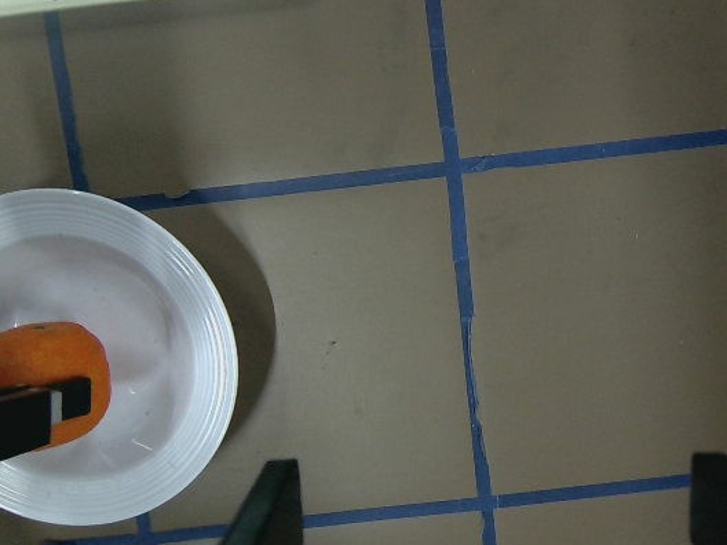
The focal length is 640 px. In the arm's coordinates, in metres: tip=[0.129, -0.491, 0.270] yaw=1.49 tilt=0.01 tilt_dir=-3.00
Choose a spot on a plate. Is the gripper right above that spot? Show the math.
Plate: at (87, 260)
Where the gripper would land: (463, 290)
Gap right in the picture ≈ -0.244 m
Gap up in the picture ≈ 0.025 m
Picture right, in the arm's axes = (cos(yaw), sin(yaw)) = (cos(1.49), sin(1.49)) = (0.081, 0.997)
Picture up, in the arm's axes = (-sin(yaw), cos(yaw)) = (-0.997, 0.081)
Move = gap right × picture right + gap up × picture up = -0.244 × (0.081, 0.997) + 0.025 × (-0.997, 0.081) = (-0.045, -0.241) m
Goal = tip + move = (0.129, -0.491) + (-0.045, -0.241) = (0.084, -0.732) m
Length of the move = √((-0.045)² + (-0.241)²) = 0.245 m
Lined up (within 0.02 m)? 0.245 ≥ 0.02, so no
